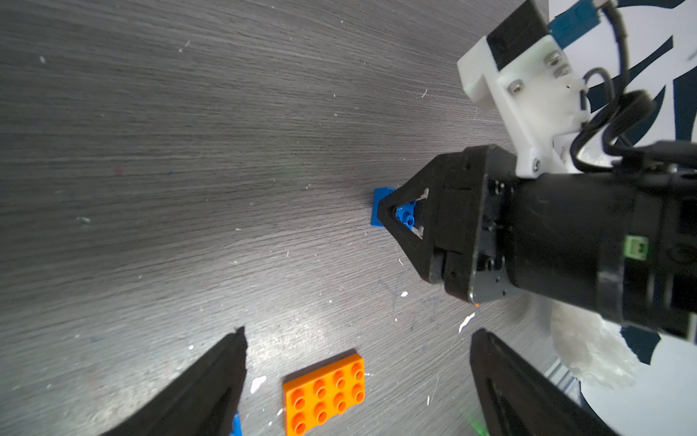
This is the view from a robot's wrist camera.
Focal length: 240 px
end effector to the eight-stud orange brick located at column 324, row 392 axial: 4 cm
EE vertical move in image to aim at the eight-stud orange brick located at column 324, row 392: Down
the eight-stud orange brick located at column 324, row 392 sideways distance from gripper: Left 2 cm
